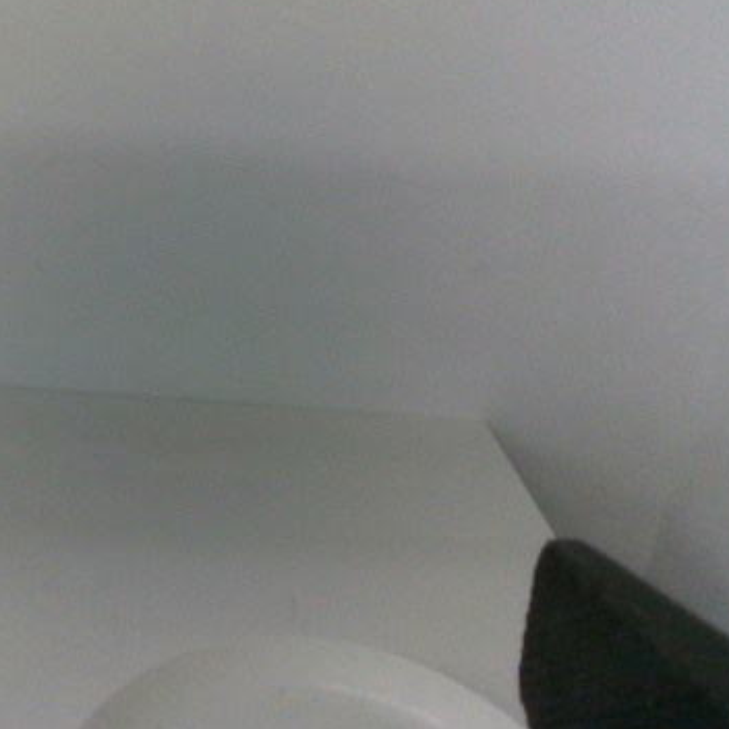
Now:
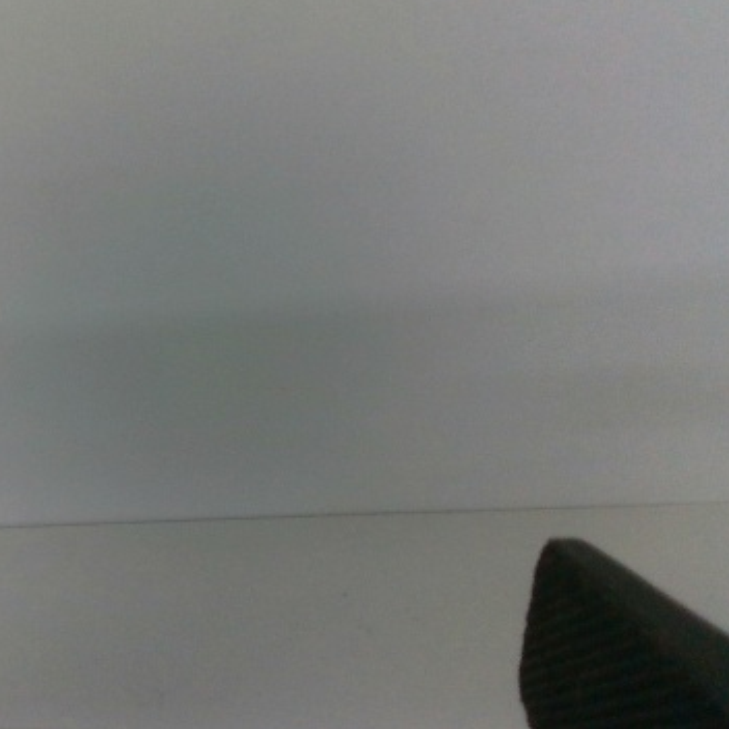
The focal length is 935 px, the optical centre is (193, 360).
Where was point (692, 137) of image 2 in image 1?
[425, 22]
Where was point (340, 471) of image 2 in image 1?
[96, 327]
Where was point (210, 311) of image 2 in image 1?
[0, 118]
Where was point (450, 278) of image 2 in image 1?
[222, 123]
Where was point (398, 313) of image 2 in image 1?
[173, 152]
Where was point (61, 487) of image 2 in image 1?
out of view
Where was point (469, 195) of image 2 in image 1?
[246, 41]
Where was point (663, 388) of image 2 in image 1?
[386, 272]
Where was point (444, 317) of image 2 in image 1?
[211, 164]
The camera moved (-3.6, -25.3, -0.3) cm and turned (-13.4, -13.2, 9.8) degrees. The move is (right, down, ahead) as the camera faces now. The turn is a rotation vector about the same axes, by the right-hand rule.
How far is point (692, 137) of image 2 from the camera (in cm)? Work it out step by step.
In image 1: (425, 22)
Lens distortion: small
Corrected for the turn = (425, 22) rotated by (13.4, 13.2, -9.8) degrees = (624, -366)
Disparity in y = -366 - 137 = -503 px
Pixels from centre = -366 - 360 = -726 px
Depth = (focal length * move down - pixels from centre * move ahead) / disparity = (935 * (-25.3) - (-726) * (-0.3)) / (-503) = (-23655.5 - 217.8) / (-503) = -23873.3 / (-503) = 47.5 cm
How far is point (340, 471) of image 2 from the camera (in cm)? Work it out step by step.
In image 1: (96, 327)
Lens distortion: small
Corrected for the turn = (96, 327) rotated by (13.4, 13.2, -9.8) degrees = (289, 101)
Disparity in y = 101 - 471 = -370 px
Pixels from centre = 101 - 360 = -259 px
Depth = (focal length * move down - pixels from centre * move ahead) / disparity = (935 * (-25.3) - (-259) * (-0.3)) / (-370) = (-23655.5 - 77.7) / (-370) = -23733.2 / (-370) = 64.1 cm
